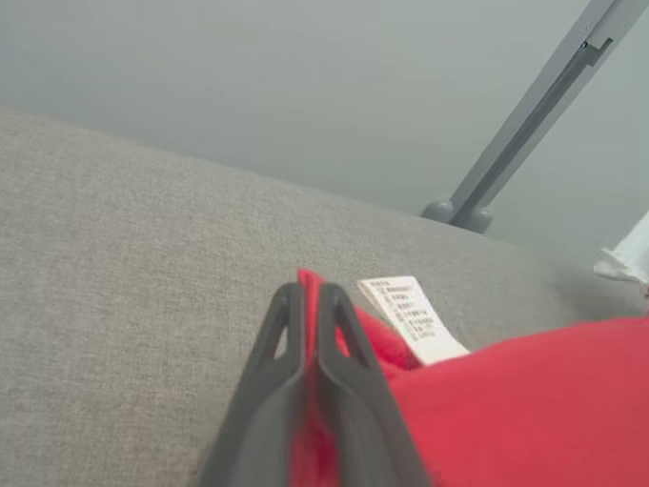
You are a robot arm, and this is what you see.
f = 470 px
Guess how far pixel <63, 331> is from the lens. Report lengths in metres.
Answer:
Approx. 0.16 metres.
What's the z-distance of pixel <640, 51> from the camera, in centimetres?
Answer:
Approx. 57 centimetres.
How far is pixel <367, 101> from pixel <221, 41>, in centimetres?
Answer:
Approx. 18 centimetres.
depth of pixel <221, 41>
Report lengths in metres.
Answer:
Approx. 0.48 metres.
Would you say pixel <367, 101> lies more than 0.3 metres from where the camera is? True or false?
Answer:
True.
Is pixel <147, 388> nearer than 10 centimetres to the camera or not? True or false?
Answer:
False.
